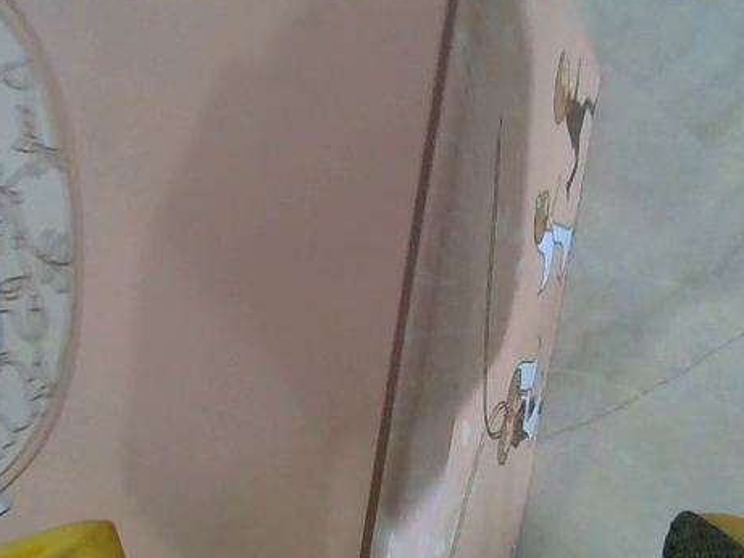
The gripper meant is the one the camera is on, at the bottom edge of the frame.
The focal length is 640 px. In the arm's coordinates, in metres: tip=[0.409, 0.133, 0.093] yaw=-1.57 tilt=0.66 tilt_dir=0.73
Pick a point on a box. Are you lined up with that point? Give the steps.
Box: pixel (213, 305)
Going straight down, the gripper lands at: (398, 554)
Offset right in the picture: about -0.028 m
Offset up in the picture: about 0.037 m
Picture right, in the arm's axes = (cos(yaw), sin(yaw)) = (cos(-1.57), sin(-1.57)) = (0.001, -1.000)
Picture up, in the arm's axes = (-sin(yaw), cos(yaw)) = (1.000, 0.001)
Move = offset right * picture right + offset up * picture up = -0.028 * (0.001, -1.000) + 0.037 * (1.000, 0.001) = (0.037, 0.028) m
New position = tip + move = (0.409, 0.133) + (0.037, 0.028) = (0.446, 0.161) m
Length of the move = sqrt(0.037^2 + 0.028^2) = 0.046 m
Lined up (within 0.02 m)? 0.046 >= 0.02, so no
